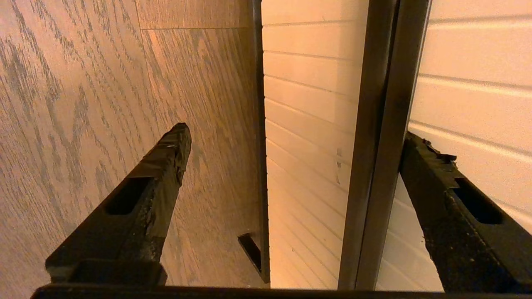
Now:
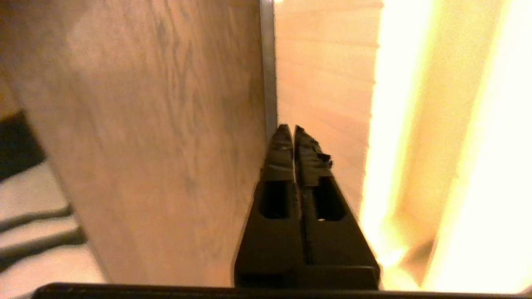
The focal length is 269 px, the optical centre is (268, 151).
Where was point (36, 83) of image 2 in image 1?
out of view
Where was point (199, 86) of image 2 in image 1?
[106, 157]
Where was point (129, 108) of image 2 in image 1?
out of view
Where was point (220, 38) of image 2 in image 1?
[138, 80]
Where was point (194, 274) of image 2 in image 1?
out of view
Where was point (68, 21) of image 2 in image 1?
out of view
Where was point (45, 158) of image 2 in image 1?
out of view
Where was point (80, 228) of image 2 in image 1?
out of view
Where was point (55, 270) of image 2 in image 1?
out of view
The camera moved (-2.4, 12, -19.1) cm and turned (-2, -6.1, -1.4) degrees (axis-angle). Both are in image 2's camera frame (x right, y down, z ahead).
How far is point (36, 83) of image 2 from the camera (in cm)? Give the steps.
In image 1: out of view, so can't triangulate
Estimated depth ≈ 43.2 cm
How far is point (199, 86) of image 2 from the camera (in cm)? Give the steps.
In image 1: (106, 157)
Lens distortion: small
With the camera's turn undone = (106, 157) rotated by (2, 6.1, 1.4) degrees = (143, 144)
Disparity in y = 144 − 86 = 58 px
Pixels from centre = 144 − 151 = -7 px
Depth = (focal length × move down − pixels from centre × move ahead) ÷ disparity = (269 × 12 − (-7) × (-19.1)) ÷ 58 = (3228 − 133.7) ÷ 58 = 3094.3 ÷ 58 = 53.4 cm
